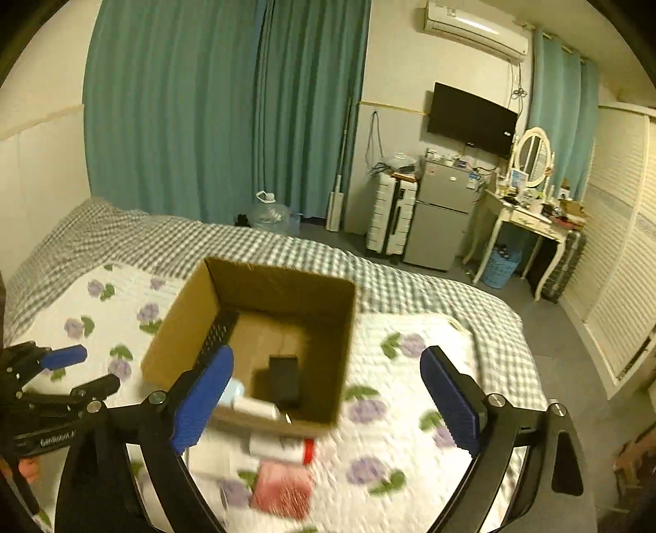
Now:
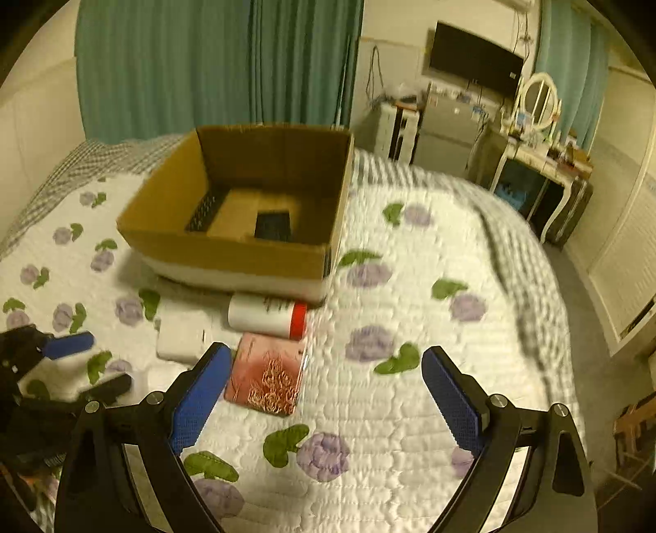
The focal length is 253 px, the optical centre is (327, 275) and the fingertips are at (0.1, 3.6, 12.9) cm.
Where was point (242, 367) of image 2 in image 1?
[263, 488]
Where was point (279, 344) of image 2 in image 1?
[293, 471]
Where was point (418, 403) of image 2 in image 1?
[401, 514]
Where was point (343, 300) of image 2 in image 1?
[344, 433]
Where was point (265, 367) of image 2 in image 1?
[282, 489]
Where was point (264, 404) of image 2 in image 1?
[282, 512]
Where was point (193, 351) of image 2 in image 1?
[222, 474]
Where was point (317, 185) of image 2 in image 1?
[324, 322]
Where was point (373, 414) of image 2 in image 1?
[366, 521]
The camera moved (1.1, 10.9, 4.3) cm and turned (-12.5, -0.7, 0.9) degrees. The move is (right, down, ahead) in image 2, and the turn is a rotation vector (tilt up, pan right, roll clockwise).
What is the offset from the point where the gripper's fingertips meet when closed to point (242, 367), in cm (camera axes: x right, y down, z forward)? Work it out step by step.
In image 1: (263, 488)
Lens distortion: too large to triangulate
Depth ≈ 21.5 cm
Right of the camera ≈ -7.9 cm
Down from the camera ≈ 8.6 cm
From the fingertips = (right, down, depth) - fingertips = (-7.9, 8.6, 21.5) - (0.1, 3.6, 12.9) = (-8.0, 5.0, 8.6) cm
If I closed now, would that point be between the fingertips? no
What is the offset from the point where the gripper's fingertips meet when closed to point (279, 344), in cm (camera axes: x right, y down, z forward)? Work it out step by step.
In image 1: (293, 471)
Lens distortion: too large to triangulate
Depth ≈ 22.9 cm
Right of the camera ≈ -4.6 cm
Down from the camera ≈ 6.5 cm
From the fingertips = (right, down, depth) - fingertips = (-4.6, 6.5, 22.9) - (0.1, 3.6, 12.9) = (-4.7, 2.9, 10.0) cm
If I closed now, would that point be between the fingertips? no
